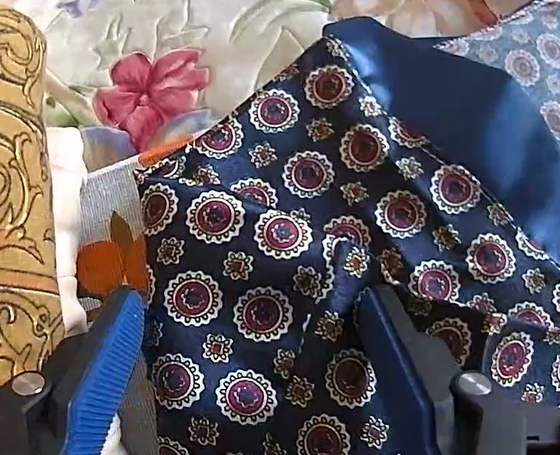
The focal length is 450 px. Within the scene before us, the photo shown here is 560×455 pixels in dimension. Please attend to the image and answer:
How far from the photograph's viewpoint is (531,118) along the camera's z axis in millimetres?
128

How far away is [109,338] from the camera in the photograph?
0.297ft

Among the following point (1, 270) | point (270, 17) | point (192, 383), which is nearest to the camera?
point (1, 270)

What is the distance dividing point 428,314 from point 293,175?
0.179ft

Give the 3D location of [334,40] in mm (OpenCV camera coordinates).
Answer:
(19, -62, 142)

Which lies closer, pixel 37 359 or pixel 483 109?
pixel 37 359

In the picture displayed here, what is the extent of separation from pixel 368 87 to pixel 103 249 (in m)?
0.098

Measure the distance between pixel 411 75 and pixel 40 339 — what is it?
0.129 meters

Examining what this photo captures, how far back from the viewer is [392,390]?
0.083 metres

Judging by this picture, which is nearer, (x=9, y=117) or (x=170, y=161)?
(x=9, y=117)

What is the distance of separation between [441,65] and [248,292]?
0.095 meters

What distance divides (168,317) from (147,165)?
0.053m

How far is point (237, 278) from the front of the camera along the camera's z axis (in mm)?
120

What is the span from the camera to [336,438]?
105mm

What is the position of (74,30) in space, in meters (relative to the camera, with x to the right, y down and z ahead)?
(-0.287, -0.273, 0.545)

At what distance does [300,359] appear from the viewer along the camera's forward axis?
0.113 m

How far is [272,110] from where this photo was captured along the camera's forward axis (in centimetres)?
13.8

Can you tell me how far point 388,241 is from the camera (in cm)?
12.0

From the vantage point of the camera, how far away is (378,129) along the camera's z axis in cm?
12.9

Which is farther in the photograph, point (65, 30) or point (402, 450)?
point (65, 30)

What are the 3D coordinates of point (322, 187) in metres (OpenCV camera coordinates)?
(0.012, -0.011, 0.129)

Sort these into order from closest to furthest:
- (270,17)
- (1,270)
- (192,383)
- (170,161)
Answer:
1. (1,270)
2. (192,383)
3. (170,161)
4. (270,17)

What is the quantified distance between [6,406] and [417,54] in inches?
5.94
